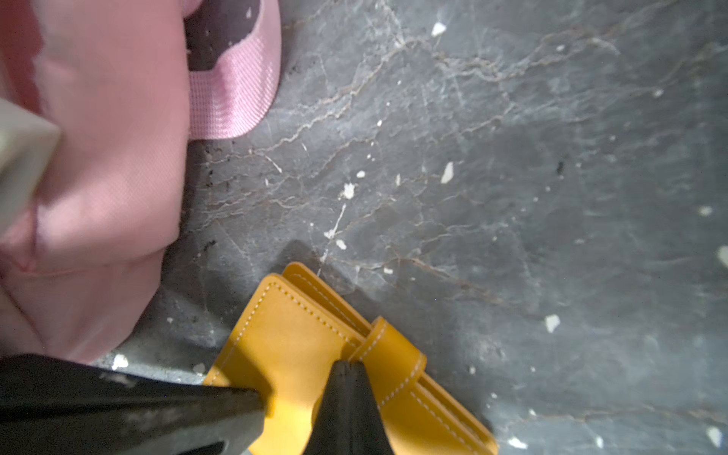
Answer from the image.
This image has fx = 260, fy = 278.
Less than 6.3 centimeters between the lens and the point at (157, 245)? Return a boolean. False
If I'm looking through this camera, how far away is the point at (557, 207)? About 8.6 centimeters.
depth of the point at (324, 70) Around 9.6 centimeters.
